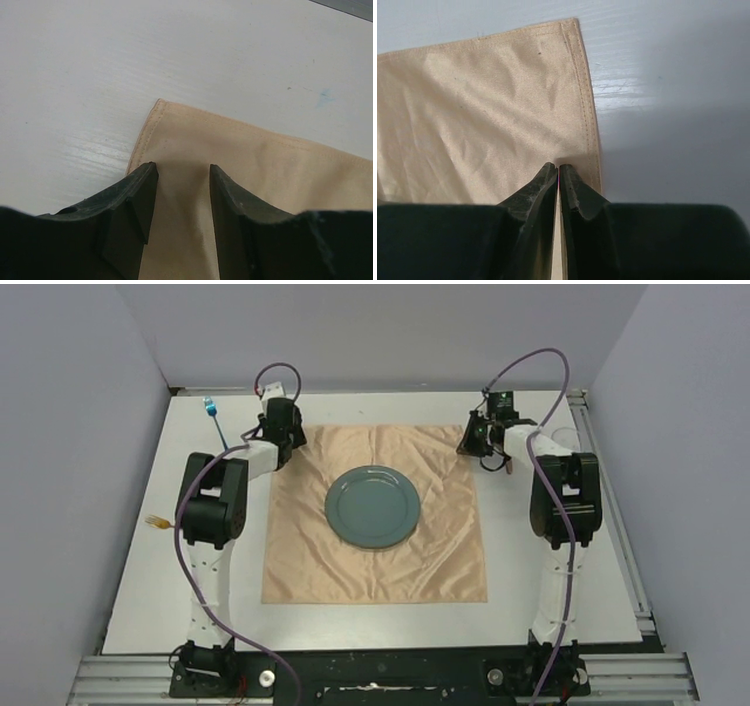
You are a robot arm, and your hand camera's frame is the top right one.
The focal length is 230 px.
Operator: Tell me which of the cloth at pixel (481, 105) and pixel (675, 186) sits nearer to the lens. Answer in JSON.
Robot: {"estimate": "pixel (675, 186)"}
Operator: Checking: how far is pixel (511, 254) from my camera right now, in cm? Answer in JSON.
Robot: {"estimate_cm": 4.4}
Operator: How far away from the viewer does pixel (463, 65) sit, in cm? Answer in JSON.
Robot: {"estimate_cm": 17.1}
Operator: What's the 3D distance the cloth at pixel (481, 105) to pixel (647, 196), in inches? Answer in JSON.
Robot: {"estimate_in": 5.1}
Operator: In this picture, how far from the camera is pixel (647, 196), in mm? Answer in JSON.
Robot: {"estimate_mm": 139}
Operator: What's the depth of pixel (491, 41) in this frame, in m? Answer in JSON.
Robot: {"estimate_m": 0.157}
